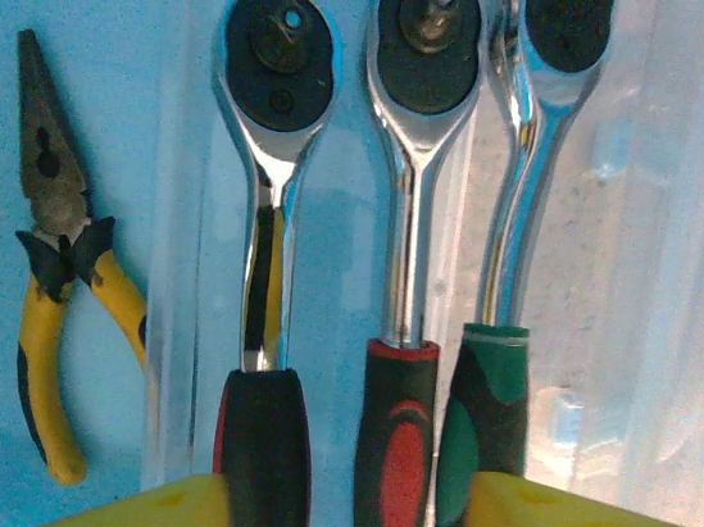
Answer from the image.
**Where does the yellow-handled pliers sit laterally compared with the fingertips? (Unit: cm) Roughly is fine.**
left 10 centimeters

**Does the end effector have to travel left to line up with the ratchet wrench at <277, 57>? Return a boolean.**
true

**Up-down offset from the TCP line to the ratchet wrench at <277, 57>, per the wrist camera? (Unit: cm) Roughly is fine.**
up 7 centimeters

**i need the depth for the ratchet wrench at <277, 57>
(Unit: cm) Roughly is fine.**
10 centimeters

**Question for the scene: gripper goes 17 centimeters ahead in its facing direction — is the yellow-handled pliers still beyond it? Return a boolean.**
false

